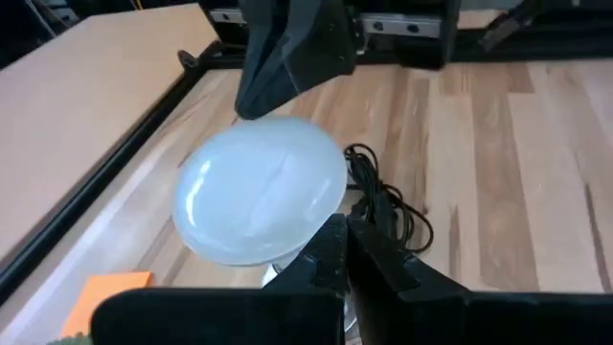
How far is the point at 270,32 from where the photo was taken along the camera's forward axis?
18.3 centimetres

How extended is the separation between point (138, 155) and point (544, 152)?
0.548 m

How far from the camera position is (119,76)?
2.341 ft

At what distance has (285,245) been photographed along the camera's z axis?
14.2 centimetres

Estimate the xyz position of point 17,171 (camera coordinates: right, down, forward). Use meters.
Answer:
(-0.506, -0.009, 0.533)

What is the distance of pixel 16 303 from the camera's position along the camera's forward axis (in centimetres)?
34.7

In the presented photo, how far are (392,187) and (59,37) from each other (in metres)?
1.249

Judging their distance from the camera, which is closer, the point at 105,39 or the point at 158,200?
the point at 158,200

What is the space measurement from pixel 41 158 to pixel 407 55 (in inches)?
25.40

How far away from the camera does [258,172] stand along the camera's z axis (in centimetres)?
16.8

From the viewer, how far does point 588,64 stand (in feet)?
1.355

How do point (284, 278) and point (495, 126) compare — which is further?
point (495, 126)

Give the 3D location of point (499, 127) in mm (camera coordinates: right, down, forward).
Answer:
(230, -58, 372)

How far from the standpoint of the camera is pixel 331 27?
0.580ft

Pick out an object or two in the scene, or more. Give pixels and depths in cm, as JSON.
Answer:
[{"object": "globe", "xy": [259, 195], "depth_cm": 16.2}]

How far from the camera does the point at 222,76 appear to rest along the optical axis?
603 mm

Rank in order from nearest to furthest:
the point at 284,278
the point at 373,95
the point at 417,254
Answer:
the point at 284,278
the point at 417,254
the point at 373,95

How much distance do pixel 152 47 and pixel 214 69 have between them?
0.938ft
